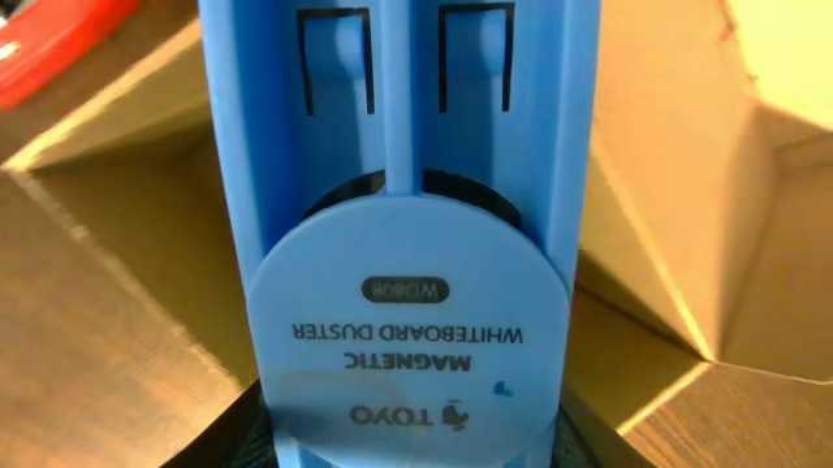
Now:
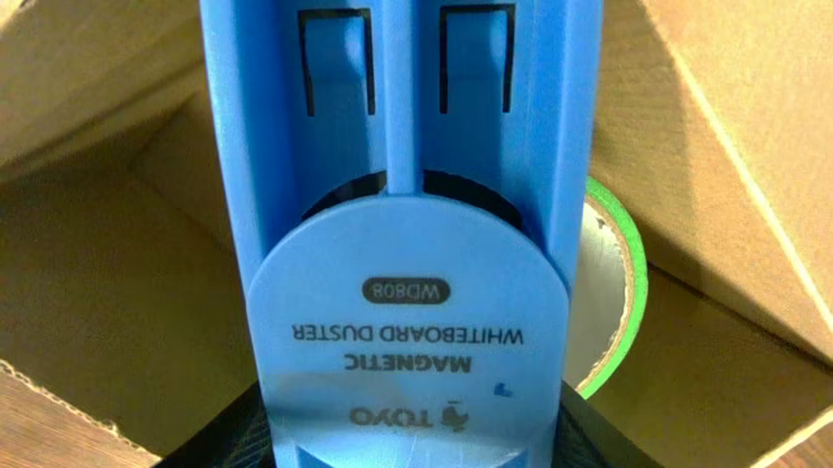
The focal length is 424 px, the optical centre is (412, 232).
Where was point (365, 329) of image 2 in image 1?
moved
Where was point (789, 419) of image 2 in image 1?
[656, 390]
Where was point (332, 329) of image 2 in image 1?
moved
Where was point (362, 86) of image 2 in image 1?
moved
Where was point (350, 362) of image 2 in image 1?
moved
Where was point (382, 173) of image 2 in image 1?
[381, 172]
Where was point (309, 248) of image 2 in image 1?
moved
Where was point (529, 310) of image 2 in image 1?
moved
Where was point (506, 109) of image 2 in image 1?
moved
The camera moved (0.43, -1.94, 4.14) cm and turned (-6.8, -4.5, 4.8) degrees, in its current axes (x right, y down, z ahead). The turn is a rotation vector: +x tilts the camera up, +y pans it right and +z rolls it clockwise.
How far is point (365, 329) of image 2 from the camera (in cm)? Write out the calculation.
Same point in image 1: it moved, so can't triangulate
Depth by eye ≈ 6.5 cm
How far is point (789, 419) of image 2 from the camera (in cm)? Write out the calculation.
Same point in image 1: (656, 390)
Lens distortion: small
Without the rotation = (656, 390) rotated by (6.8, 4.5, -4.8) degrees = (704, 319)
Disparity in y = 319 − 419 = -100 px
Pixels from centre = 319 − 232 = 87 px
Depth = (focal length × move down − pixels from centre × move ahead) ÷ disparity = (424 × (-1.94) − 87 × 4.14) ÷ (-100) = (-822.56 − 360.18) ÷ (-100) = -1182.74 ÷ (-100) = 11.8 cm
